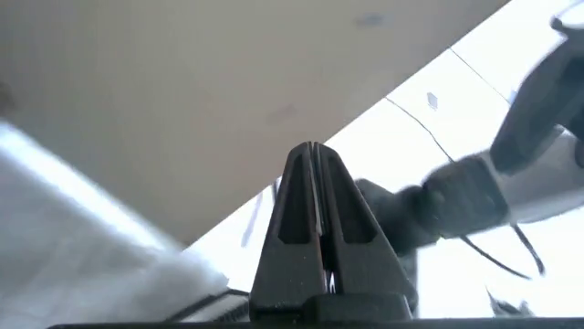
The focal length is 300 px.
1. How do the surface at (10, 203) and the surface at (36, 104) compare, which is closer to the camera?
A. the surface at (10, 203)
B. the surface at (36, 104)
B
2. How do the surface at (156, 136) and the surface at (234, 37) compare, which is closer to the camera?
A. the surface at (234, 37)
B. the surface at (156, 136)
A
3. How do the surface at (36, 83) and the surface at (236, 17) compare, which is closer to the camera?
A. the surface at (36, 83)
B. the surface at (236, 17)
B
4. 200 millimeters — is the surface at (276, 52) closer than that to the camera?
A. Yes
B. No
B
